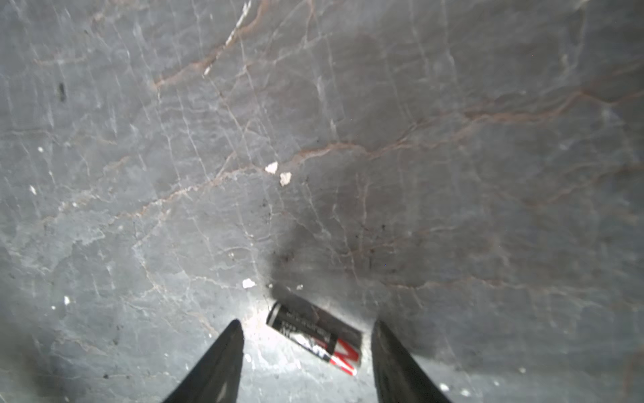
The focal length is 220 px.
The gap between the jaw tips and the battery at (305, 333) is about 4 mm.
